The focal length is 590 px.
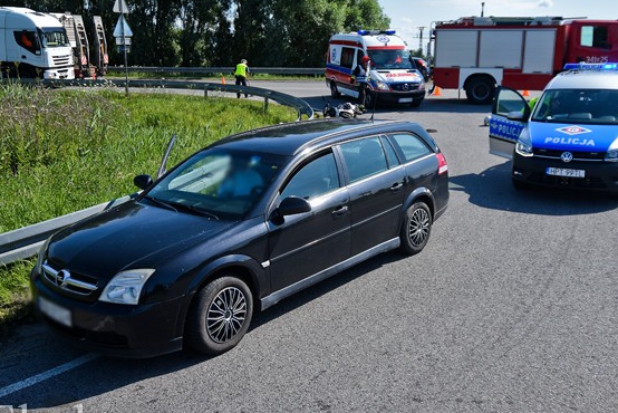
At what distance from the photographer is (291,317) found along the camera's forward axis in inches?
204

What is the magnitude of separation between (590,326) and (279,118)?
1143 centimetres

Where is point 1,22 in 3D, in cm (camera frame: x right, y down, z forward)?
(-1353, -808, 2576)

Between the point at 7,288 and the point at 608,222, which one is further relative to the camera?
the point at 608,222

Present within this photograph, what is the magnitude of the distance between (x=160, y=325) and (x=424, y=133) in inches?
165

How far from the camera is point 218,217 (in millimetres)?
4869

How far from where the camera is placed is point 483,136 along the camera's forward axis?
596 inches

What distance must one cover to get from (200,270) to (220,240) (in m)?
0.30

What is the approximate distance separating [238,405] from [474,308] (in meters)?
2.41

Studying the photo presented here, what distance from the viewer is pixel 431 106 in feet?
70.4

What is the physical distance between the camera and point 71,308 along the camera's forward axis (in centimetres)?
424

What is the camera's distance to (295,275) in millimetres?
5137

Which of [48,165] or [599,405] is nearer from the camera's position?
[599,405]

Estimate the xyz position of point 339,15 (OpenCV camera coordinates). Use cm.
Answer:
(211, -1319, 4015)

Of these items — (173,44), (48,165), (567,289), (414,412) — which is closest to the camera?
(414,412)

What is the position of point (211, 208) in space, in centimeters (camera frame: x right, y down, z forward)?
(-83, 1, 503)

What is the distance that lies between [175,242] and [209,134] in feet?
25.3

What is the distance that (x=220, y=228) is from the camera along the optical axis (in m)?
4.67

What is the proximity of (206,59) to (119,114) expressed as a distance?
3201 centimetres

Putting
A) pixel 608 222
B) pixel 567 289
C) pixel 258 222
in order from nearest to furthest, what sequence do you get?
pixel 258 222 → pixel 567 289 → pixel 608 222

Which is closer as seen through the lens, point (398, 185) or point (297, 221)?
point (297, 221)

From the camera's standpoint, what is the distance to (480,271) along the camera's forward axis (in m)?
6.21

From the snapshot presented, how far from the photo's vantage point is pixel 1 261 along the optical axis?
17.8ft
